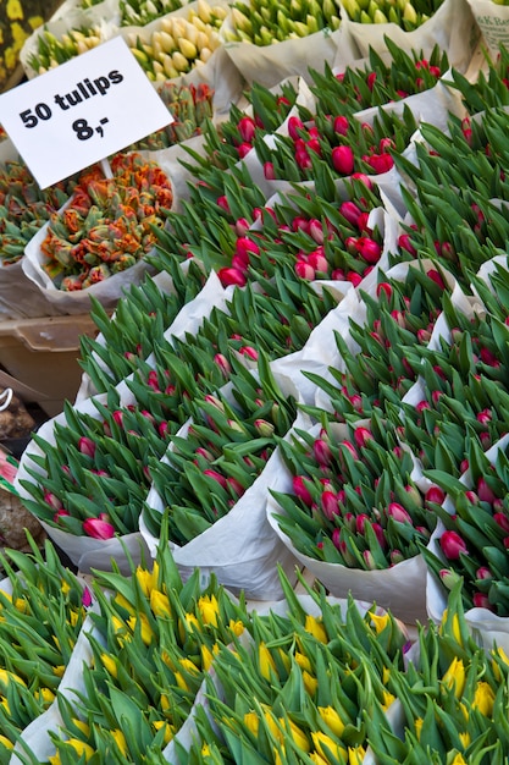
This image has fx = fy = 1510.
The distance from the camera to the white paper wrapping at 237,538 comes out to 6.8 feet.
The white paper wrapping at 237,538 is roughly 0.7 feet across.
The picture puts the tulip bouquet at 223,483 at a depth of 6.9 feet.
